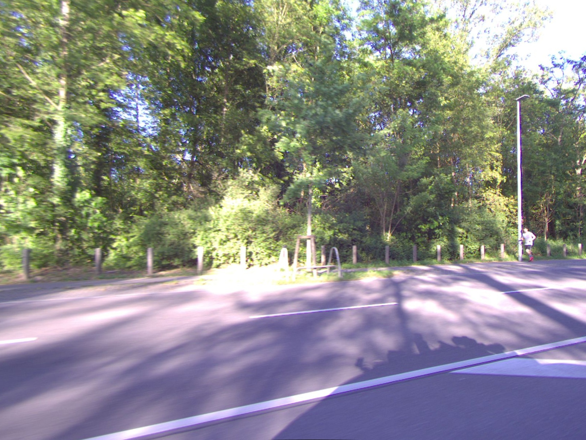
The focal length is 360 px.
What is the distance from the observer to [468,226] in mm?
19118

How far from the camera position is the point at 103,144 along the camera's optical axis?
17491mm

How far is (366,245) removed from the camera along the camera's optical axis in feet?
55.0

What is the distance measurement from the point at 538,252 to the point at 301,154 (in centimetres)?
1840

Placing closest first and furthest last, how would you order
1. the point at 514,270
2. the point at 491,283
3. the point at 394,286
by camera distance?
the point at 394,286, the point at 491,283, the point at 514,270

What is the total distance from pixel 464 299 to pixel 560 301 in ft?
6.49

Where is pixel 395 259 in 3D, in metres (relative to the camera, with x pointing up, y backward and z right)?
(-1.79, -16.98, 4.93)

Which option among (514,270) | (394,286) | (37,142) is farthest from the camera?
(37,142)

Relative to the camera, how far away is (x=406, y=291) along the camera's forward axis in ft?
27.2

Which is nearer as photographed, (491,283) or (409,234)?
(491,283)

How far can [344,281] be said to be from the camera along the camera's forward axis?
972 centimetres

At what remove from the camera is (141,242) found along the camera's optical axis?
1444cm

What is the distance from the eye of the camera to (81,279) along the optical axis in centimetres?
1062

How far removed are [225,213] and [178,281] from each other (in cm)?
504

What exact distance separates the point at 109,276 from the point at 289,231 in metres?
7.44

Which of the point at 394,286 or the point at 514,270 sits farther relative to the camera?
the point at 514,270

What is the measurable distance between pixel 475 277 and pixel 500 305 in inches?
169

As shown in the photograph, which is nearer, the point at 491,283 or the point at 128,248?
the point at 491,283

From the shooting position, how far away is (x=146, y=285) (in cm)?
919

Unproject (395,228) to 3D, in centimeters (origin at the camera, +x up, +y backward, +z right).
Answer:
(-45, -2041, 591)

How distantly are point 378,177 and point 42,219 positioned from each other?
503 inches

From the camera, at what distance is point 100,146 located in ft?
46.7

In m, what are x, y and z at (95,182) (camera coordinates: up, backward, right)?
(1.69, -17.29, -9.08)
